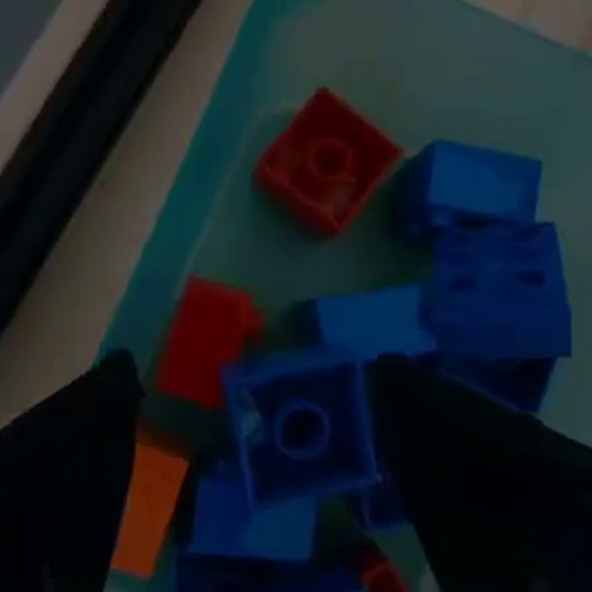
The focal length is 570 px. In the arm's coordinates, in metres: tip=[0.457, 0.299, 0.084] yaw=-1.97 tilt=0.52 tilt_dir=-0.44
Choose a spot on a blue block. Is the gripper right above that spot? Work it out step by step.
Blue block: pixel (302, 427)
Spot straight below the gripper: (253, 382)
Gap right in the picture ≈ 0.012 m
Gap up in the picture ≈ -0.011 m
Picture right, in the arm's axes = (cos(yaw), sin(yaw)) = (cos(-1.97), sin(-1.97)) = (-0.389, -0.921)
Picture up, in the arm's axes = (-sin(yaw), cos(yaw)) = (0.921, -0.389)
Move = gap right × picture right + gap up × picture up = 0.012 × (-0.389, -0.921) + (-0.011) × (0.921, -0.389) = (-0.015, -0.007) m
New position = tip + move = (0.457, 0.299) + (-0.015, -0.007) = (0.442, 0.292) m
Length of the move = √((-0.015)² + (-0.007)²) = 0.017 m
Lined up (within 0.02 m)? 0.017 < 0.02, so yes
